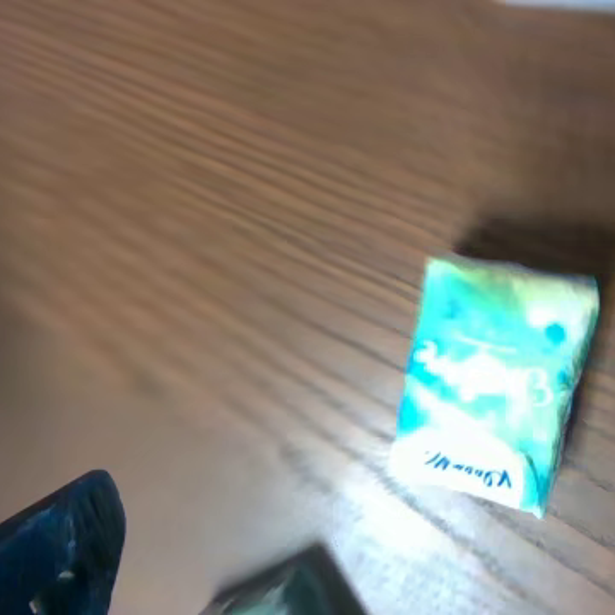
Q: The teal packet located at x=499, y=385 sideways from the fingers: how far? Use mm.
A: right 32 millimetres
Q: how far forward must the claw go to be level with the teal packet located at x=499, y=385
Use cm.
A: 6.8 centimetres
